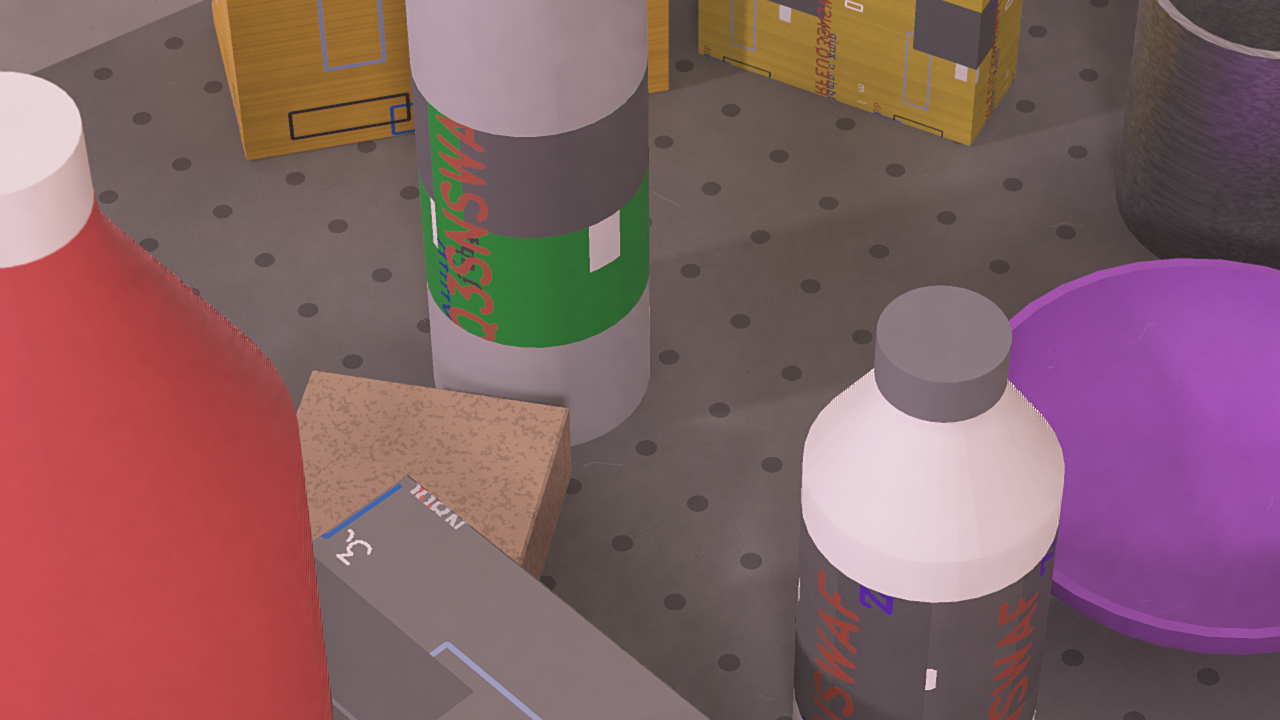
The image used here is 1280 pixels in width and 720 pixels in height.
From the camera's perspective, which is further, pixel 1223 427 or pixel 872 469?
pixel 1223 427

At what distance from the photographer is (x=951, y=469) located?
75.6cm

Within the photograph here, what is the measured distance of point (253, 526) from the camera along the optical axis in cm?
58.9

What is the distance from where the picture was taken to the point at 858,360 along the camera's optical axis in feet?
3.08

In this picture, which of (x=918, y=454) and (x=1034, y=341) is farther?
(x=1034, y=341)

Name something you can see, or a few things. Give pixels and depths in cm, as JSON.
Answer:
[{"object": "bottle", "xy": [927, 527], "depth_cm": 75.9}]

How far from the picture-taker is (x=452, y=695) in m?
0.78

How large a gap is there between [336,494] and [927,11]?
0.761 feet

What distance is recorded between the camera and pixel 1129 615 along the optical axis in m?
0.83

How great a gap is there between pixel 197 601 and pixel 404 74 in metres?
0.42

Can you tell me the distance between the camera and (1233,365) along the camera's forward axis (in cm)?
92.0

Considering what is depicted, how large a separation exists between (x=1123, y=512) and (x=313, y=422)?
215 mm

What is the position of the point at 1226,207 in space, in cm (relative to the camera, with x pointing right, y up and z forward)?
(16.3, 4.2, 93.9)

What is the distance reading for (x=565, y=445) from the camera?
894 millimetres

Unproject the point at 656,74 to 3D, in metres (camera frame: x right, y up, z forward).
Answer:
(0.005, 0.085, 1.011)

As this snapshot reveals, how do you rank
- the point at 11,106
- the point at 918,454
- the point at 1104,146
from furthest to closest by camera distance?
the point at 1104,146, the point at 918,454, the point at 11,106

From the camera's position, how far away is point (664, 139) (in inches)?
39.48

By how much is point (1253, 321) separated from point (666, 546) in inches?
6.77
